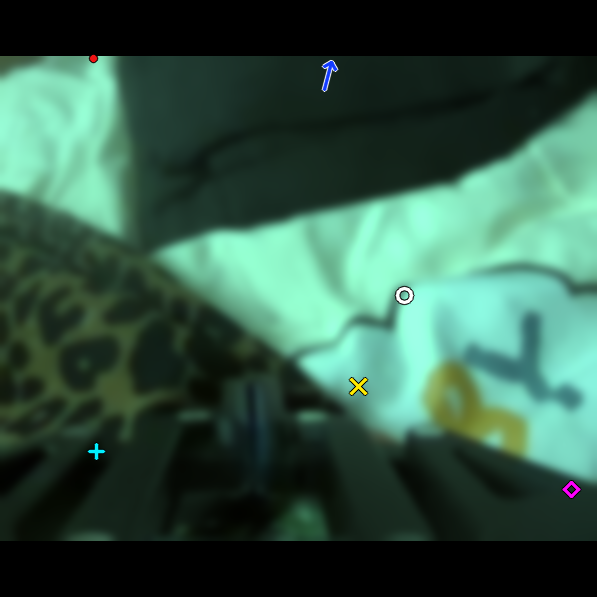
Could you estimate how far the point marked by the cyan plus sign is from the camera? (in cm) 8.5 centimeters
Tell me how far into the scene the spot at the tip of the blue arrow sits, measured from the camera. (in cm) 24.3 centimeters
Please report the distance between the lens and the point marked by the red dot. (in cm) 39.3 centimeters
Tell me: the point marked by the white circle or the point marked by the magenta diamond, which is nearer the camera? the point marked by the magenta diamond
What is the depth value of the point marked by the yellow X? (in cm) 19.5 centimeters
